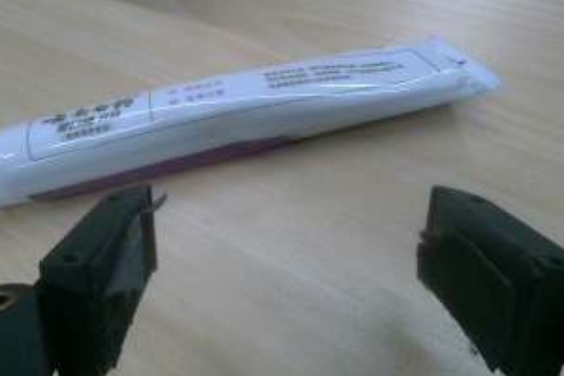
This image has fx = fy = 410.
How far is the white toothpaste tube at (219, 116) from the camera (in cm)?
15.2
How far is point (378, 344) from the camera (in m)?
0.122
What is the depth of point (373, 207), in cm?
14.6
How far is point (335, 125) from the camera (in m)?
0.152
